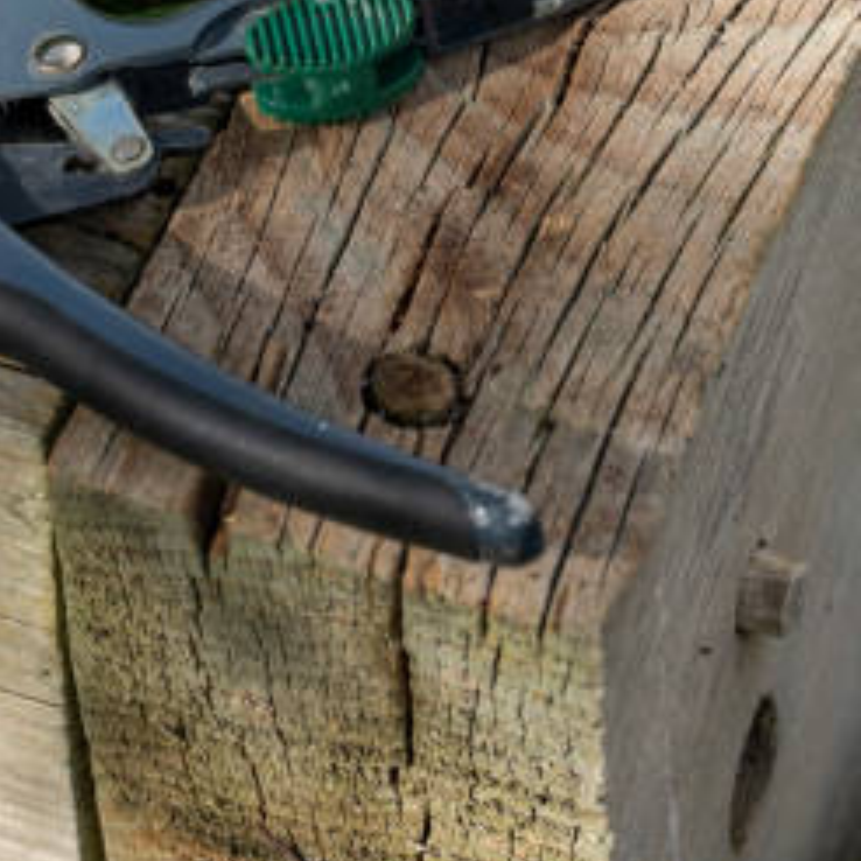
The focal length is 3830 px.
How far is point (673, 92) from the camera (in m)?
0.64
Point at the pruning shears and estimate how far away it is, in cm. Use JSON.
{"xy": [127, 106], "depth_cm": 62.4}
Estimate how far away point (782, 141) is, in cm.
63.1
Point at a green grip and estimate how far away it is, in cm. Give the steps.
Position in the image: (334, 54)
Endpoints: (253, 78), (418, 26)
Span in the image = √((418 − 253)² + (78 − 26)²) = 173 px
Actual span ≈ 2.8 cm
Depth = focal length × actual span / span in the image = 3830 × 2.8 / 173 = 62.0 cm
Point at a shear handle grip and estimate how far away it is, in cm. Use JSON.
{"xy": [106, 351], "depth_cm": 57.7}
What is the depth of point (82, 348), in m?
0.58
